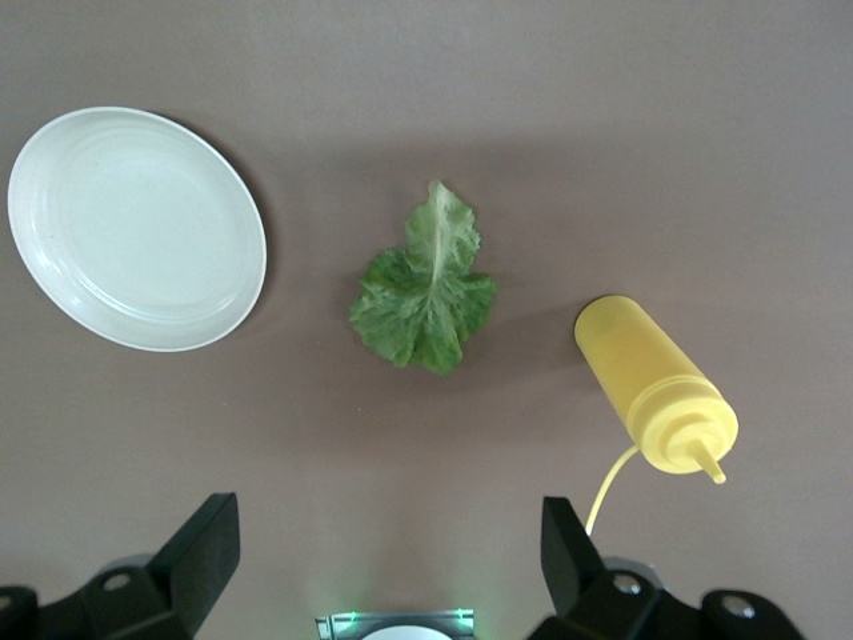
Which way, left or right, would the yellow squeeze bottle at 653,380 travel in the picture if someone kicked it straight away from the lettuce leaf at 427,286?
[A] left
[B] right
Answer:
[B]
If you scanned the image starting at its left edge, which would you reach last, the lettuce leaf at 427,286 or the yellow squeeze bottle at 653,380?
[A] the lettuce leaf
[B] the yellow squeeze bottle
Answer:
[B]
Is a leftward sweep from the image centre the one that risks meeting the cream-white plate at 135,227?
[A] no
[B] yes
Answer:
[B]
